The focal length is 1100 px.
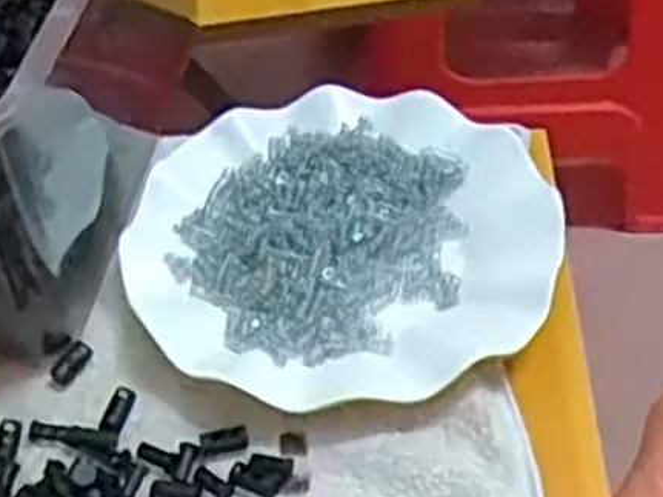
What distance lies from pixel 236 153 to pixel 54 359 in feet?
0.425

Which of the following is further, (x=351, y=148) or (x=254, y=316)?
(x=351, y=148)

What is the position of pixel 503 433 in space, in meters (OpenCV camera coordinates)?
(0.065, 0.069, 0.415)

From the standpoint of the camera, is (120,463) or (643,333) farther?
(643,333)

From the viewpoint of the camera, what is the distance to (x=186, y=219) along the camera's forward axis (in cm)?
49.2

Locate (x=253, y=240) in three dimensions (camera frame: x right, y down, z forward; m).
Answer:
(-0.034, -0.003, 0.479)

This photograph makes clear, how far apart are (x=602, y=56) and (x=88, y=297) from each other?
119.4cm

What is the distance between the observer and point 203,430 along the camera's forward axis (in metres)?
0.432

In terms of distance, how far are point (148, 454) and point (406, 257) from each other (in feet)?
0.455

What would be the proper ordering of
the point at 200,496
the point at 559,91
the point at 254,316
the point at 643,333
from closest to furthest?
1. the point at 200,496
2. the point at 254,316
3. the point at 559,91
4. the point at 643,333

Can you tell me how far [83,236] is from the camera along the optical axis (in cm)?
48.2

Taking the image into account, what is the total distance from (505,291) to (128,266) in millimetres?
157

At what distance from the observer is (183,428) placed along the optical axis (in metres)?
0.431

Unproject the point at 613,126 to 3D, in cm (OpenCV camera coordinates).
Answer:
(28.2, -12.2, 110.1)

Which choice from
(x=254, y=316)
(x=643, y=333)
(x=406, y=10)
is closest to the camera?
(x=254, y=316)

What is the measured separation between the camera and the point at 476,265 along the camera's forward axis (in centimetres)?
46.5

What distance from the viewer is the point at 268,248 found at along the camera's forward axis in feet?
1.556

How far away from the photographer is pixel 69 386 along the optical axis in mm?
450

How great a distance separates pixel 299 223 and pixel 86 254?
9.3 cm

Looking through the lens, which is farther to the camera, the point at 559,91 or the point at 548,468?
the point at 559,91

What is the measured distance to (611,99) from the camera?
1.073 m

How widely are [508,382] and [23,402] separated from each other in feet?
0.632

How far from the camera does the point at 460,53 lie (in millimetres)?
1491
